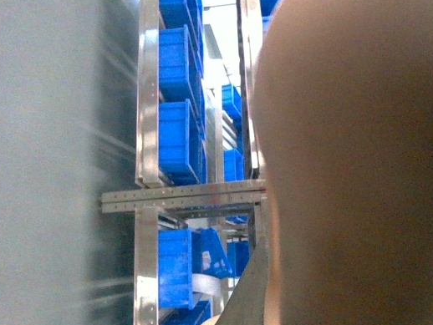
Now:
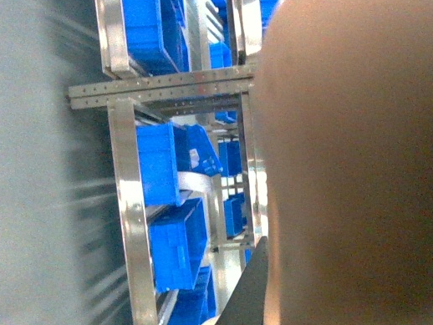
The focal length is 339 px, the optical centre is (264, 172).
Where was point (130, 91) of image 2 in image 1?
[156, 198]
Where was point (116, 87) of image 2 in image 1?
[144, 194]
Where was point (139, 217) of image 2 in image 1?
[151, 319]
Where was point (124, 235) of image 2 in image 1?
out of view
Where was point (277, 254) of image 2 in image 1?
on the gripper
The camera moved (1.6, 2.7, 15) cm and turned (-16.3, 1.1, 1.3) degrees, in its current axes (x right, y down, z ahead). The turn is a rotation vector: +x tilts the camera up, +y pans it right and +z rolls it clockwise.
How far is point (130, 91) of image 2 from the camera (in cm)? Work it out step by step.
Match in image 1: (156, 198)
Lens distortion: small
With the camera's turn undone = (156, 198) rotated by (16.3, -1.1, -1.3) degrees = (146, 103)
Disparity in x = 146 − 130 = 16 px
Pixels from centre = 146 − 264 = -118 px
Depth = (focal length × move right − pixels from centre × move ahead) ÷ disparity = (339 × 1.6 − (-118) × 15) ÷ 16 = (542.4 − (-1770)) ÷ 16 = 2312.4 ÷ 16 = 144.5 cm
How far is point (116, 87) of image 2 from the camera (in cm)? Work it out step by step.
Match in image 1: (144, 194)
Lens distortion: small
With the camera's turn undone = (144, 194) rotated by (16.3, -1.1, -1.3) degrees = (133, 99)
Disparity in x = 133 − 116 = 17 px
Pixels from centre = 133 − 264 = -131 px
Depth = (focal length × move right − pixels from centre × move ahead) ÷ disparity = (339 × 1.6 − (-131) × 15) ÷ 17 = (542.4 − (-1965)) ÷ 17 = 2507.4 ÷ 17 = 147.5 cm
